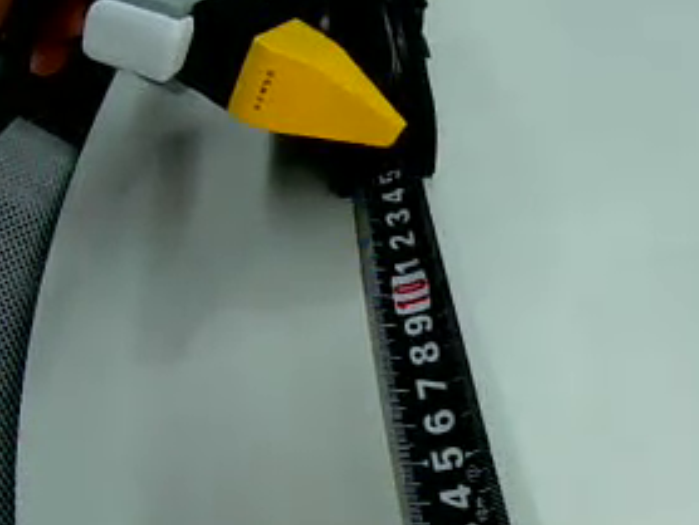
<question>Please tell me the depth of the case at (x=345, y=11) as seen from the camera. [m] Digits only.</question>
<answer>0.166</answer>
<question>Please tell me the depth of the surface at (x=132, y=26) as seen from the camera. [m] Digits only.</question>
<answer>0.136</answer>
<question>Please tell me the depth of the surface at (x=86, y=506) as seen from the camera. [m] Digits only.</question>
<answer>0.164</answer>
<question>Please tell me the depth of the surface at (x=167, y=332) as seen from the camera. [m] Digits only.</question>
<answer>0.188</answer>
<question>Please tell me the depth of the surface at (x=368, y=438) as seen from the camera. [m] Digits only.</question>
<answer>0.144</answer>
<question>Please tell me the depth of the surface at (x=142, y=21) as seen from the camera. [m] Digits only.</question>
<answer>0.135</answer>
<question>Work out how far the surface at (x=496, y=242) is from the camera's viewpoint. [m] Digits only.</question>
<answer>0.164</answer>
